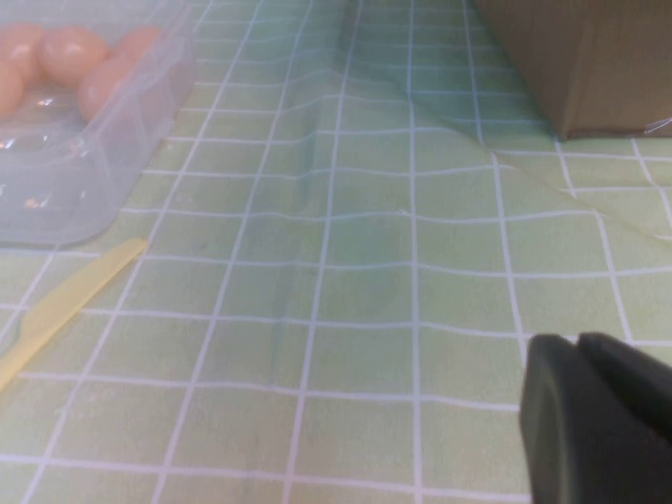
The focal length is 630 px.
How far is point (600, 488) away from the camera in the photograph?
0.066m

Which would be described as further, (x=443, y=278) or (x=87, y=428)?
(x=443, y=278)

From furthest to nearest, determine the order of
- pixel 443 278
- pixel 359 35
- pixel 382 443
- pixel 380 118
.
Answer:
pixel 359 35 → pixel 380 118 → pixel 443 278 → pixel 382 443

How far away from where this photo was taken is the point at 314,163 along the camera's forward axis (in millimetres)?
393

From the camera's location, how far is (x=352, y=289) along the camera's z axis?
31.4 cm

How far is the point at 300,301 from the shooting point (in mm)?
309

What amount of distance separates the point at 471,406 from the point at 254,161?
0.214 metres

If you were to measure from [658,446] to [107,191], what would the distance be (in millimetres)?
317

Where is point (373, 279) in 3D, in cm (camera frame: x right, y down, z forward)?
(2.3, 1.0, 31.7)

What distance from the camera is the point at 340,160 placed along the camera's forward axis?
15.40 inches

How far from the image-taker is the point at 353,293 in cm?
31.1

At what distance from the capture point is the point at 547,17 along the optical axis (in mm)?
405

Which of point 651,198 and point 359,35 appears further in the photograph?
point 359,35

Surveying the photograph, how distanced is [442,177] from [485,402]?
15.3 cm

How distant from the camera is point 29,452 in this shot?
0.834 feet

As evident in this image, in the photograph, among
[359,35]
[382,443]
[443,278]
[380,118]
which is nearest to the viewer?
[382,443]

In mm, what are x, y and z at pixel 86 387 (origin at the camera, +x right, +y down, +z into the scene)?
(-104, 56, 276)

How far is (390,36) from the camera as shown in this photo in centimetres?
53.6

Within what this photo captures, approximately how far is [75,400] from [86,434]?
0.019 metres

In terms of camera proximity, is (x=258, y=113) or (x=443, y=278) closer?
(x=443, y=278)

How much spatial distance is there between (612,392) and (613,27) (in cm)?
31.6

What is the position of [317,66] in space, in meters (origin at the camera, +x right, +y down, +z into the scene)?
(-0.008, -0.146, 0.482)

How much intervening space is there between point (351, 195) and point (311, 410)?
0.145 meters
